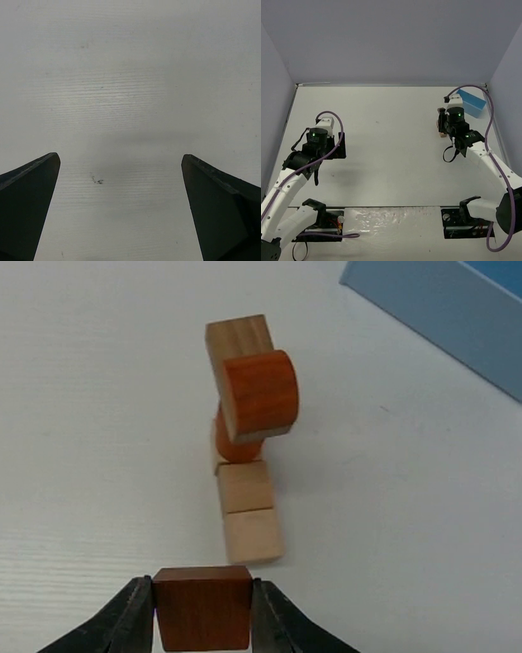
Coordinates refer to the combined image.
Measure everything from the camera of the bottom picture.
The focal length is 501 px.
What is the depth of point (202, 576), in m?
0.156
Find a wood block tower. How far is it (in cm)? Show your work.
Position in the image: (243, 489)
Edge pixels: (249, 317), (262, 561)
Size in the image = √((262 − 249)² + (561 − 317)²) = 244 px
Actual size ≈ 13.4 cm
Depth = focal length × actual size ÷ size in the image = 501 × 13.4 ÷ 244 = 27.5 cm
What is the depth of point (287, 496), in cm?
33.3
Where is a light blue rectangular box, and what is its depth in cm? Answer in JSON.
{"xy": [486, 307], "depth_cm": 31.0}
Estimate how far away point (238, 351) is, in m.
0.241
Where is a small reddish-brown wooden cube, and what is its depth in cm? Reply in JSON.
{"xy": [203, 611], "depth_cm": 15.6}
